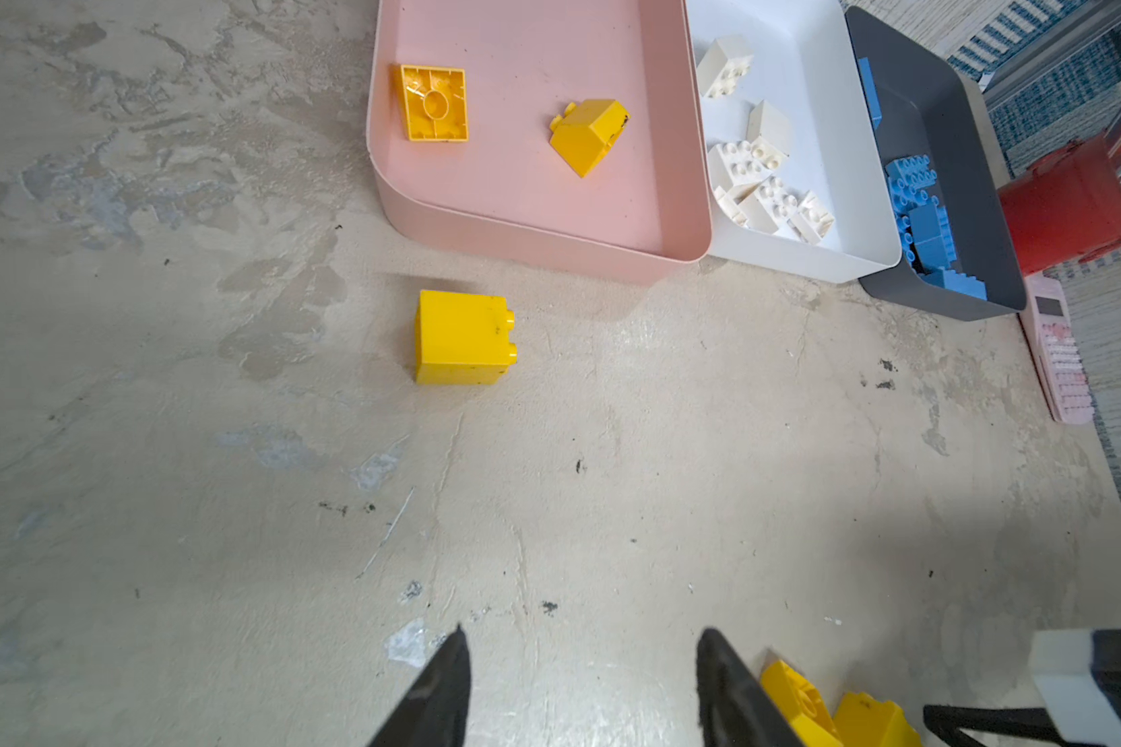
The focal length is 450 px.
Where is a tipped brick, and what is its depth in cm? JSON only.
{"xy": [461, 335], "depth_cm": 19.9}
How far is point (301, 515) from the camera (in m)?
0.186
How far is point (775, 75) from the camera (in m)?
0.411
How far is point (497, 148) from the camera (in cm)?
26.7
